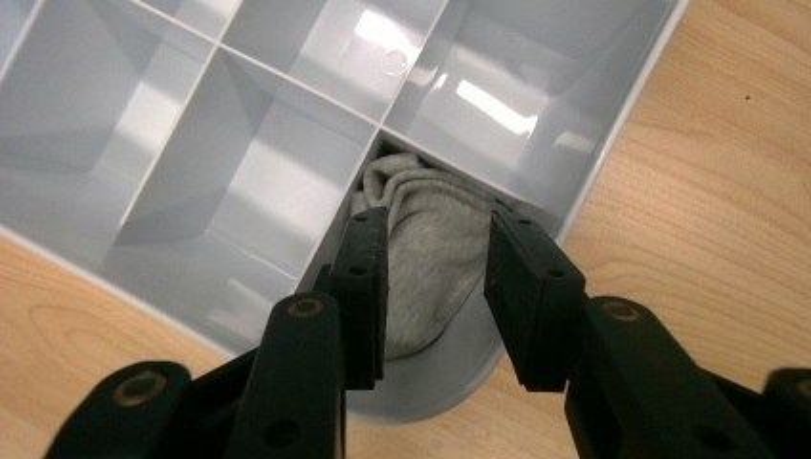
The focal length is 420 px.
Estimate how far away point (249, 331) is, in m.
0.131
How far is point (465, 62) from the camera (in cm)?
18.9
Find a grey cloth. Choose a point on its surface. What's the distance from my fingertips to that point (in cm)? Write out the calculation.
Where the fingertips would meet: pixel (437, 253), depth ≈ 11.2 cm
Grey cloth: pixel (437, 205), depth ≈ 15.3 cm
Ahead = object depth - fingertip depth = 15.3 - 11.2 = 4.1 cm
Right of the fingertips ≈ 0.3 cm
Down from the fingertips ≈ -1.5 cm
Straight-line distance = sqrt(ahead^2 + right^2 + down^2) = sqrt(4.1^2 + 0.3^2 + (-1.5)^2) = 4.4 cm
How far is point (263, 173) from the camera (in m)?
0.191
